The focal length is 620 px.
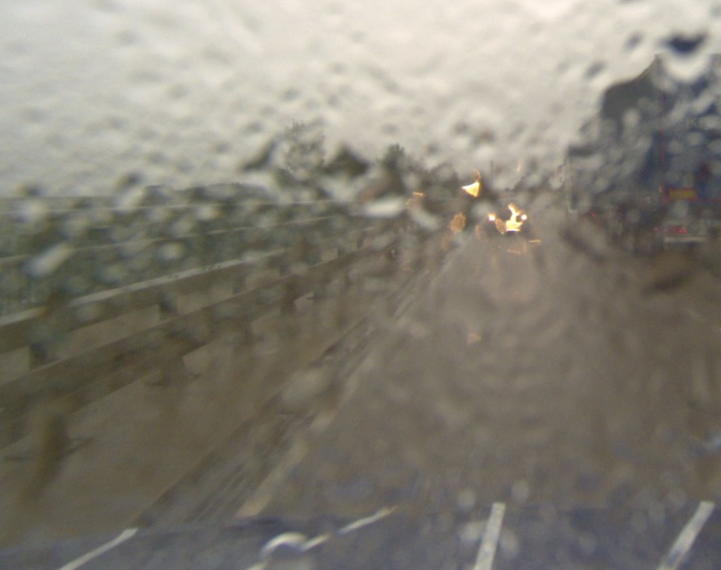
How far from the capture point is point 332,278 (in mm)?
9099

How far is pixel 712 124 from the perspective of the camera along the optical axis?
8.85 metres

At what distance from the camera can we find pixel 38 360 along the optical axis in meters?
4.06

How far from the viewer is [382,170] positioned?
54277mm

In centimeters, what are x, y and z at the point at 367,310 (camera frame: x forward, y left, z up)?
(902, -17, -33)

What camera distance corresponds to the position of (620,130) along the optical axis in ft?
45.2

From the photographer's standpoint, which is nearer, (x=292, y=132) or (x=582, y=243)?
(x=582, y=243)

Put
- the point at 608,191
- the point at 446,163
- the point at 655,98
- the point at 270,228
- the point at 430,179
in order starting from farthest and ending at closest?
the point at 446,163 > the point at 430,179 > the point at 608,191 > the point at 270,228 > the point at 655,98

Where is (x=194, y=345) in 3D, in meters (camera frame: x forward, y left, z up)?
(5.34, 1.21, -0.44)

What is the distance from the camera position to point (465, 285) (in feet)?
36.8

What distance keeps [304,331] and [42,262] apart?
2996 mm

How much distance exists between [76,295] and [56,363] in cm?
467

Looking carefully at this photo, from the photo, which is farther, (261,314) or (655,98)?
(655,98)

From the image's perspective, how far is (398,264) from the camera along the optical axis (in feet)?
47.0

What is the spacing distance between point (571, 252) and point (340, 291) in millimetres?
8429

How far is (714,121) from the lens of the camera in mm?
8927

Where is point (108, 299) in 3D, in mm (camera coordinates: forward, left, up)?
(9113, 3145, -121)

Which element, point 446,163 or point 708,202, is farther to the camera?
point 446,163

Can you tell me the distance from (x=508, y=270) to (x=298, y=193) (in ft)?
80.1

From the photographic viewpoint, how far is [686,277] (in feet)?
30.5

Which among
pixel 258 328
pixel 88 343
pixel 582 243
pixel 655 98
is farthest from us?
pixel 582 243

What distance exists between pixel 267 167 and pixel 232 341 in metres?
30.8

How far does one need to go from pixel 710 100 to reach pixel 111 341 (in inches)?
348
